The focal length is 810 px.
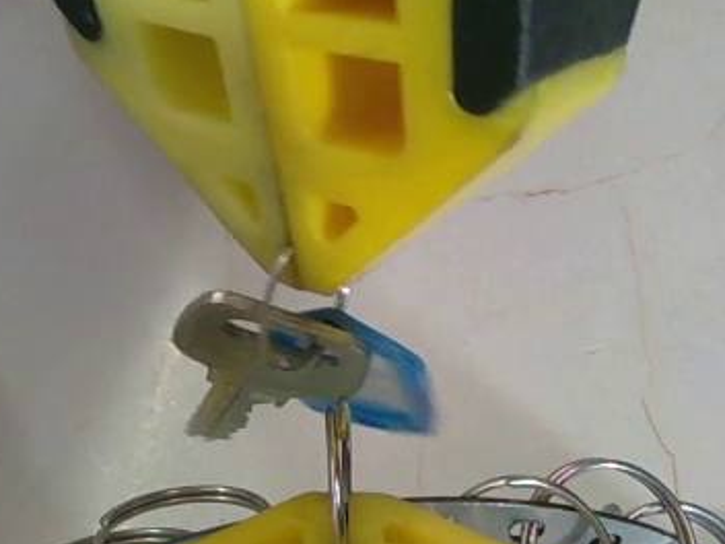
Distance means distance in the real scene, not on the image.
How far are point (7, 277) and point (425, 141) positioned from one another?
0.862 feet

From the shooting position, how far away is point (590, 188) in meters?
0.268

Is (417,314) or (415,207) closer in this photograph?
(415,207)

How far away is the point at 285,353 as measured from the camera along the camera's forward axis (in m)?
0.086

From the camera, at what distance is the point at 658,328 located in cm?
23.9

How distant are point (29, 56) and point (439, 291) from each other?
0.746 ft

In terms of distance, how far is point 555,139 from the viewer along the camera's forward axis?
281 millimetres

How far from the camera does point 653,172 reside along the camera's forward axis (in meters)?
0.267

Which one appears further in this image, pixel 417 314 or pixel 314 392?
pixel 417 314

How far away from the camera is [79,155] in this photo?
31.9 centimetres

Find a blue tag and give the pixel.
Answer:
[388,382]

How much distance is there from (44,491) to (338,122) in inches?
8.33

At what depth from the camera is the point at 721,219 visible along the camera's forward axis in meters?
0.253

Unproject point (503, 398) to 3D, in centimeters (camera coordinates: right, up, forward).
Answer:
(4.0, -3.6, 23.6)

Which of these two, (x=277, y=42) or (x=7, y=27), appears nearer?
(x=277, y=42)

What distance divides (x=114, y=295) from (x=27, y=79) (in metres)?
0.133

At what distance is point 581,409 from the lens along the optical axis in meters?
0.230

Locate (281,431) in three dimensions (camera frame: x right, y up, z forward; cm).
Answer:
(-2.4, -4.7, 24.2)
